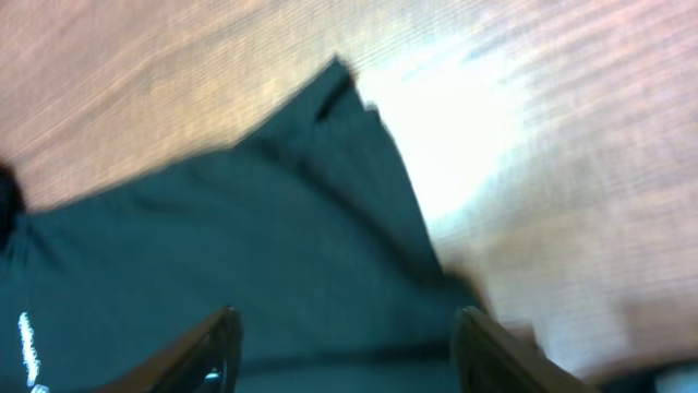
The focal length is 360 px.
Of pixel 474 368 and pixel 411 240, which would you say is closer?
pixel 474 368

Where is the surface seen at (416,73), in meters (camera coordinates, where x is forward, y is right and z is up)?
(0.224, 0.045, 0.077)

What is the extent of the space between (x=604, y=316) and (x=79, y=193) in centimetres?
41.6

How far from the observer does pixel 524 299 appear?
209mm

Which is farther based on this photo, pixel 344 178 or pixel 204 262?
pixel 204 262

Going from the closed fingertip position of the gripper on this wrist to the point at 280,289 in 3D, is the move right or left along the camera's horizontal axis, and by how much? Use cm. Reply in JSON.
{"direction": "left", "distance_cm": 4.7}

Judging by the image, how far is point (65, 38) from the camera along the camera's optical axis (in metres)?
0.320

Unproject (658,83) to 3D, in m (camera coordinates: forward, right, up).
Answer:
(0.185, 0.165, 0.059)

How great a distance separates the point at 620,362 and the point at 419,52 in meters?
0.213

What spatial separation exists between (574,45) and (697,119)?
71 mm

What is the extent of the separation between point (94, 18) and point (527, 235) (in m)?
0.388

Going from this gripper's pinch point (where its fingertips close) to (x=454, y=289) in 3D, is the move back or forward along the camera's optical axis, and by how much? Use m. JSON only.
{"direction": "forward", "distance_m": 0.126}

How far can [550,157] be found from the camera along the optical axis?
0.202 meters

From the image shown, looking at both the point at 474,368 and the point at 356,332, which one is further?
the point at 356,332

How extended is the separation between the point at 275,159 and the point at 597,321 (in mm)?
223

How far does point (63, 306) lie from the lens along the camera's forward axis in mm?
332

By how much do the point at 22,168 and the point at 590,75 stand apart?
48.1 cm

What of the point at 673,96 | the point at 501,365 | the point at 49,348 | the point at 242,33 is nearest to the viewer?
the point at 501,365

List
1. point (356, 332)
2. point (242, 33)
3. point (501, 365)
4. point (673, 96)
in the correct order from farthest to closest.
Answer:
1. point (242, 33)
2. point (356, 332)
3. point (673, 96)
4. point (501, 365)

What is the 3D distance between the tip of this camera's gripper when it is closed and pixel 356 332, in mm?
158

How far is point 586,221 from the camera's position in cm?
19.7

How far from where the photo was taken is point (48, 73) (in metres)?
0.329

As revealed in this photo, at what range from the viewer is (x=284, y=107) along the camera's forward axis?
0.828 ft

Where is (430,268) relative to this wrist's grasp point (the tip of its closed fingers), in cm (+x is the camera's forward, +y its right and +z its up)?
(13.0, 5.4, -1.1)

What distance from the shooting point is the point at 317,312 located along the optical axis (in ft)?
0.821

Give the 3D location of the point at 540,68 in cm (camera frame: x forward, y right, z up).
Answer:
(20.2, 11.2, 7.3)

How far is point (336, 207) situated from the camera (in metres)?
0.243
